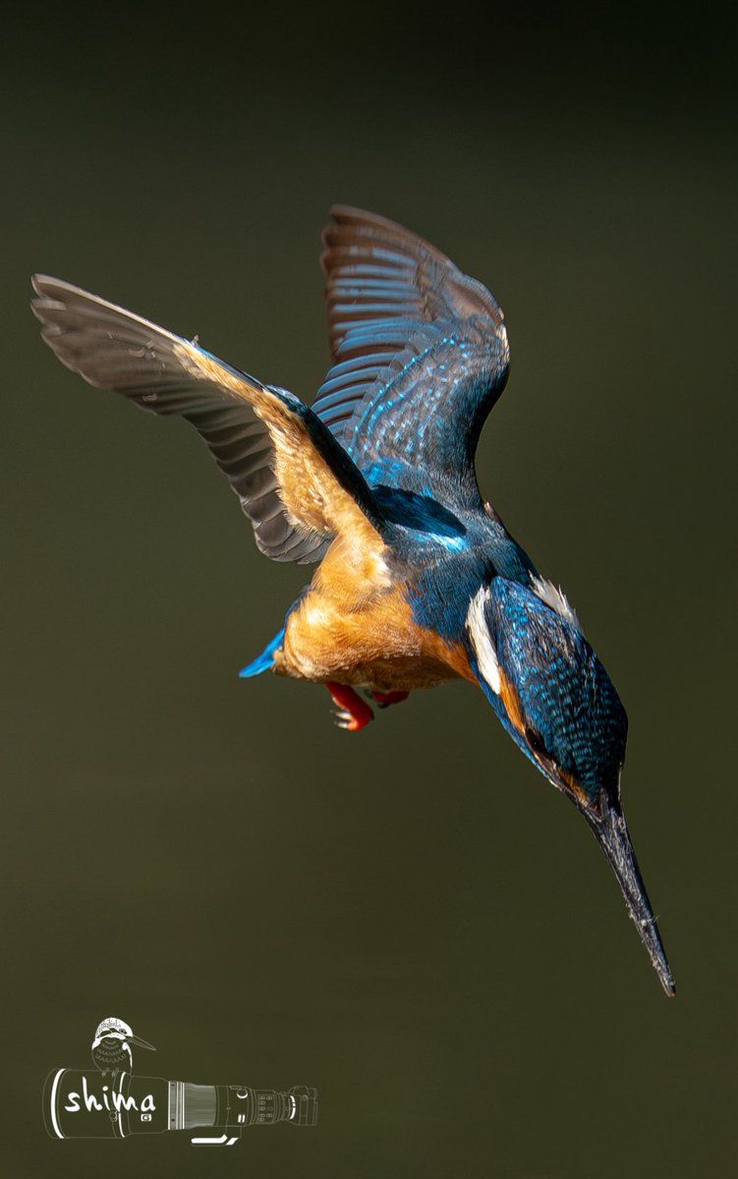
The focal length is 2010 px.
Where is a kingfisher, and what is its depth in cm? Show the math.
Location: (387, 512)
Edges: (45, 276), (670, 989)
Apparent size = √((670 − 45)² + (989 − 276)²) = 948 px
Physical size ≈ 17.3 cm
Depth = focal length × physical size / apparent size = 2010 × 17.3 / 948 = 36.7 cm
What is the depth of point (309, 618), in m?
0.37
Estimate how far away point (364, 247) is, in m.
0.43
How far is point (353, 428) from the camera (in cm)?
41.2
